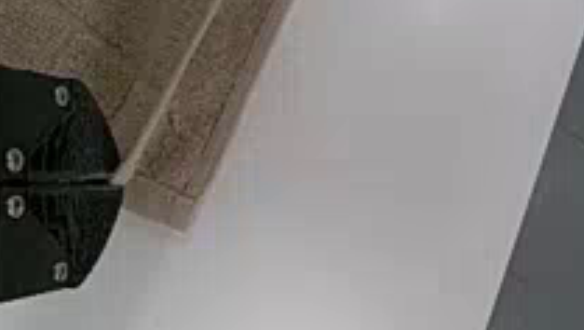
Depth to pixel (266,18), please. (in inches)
10.4 inches from the camera.
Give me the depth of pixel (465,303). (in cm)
Approximately 34.1 centimeters.
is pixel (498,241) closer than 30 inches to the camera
Yes
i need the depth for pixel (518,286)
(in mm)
Approximately 1468 millimeters.
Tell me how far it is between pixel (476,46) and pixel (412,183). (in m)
Just about 0.087 meters.
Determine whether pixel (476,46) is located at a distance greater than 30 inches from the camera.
No
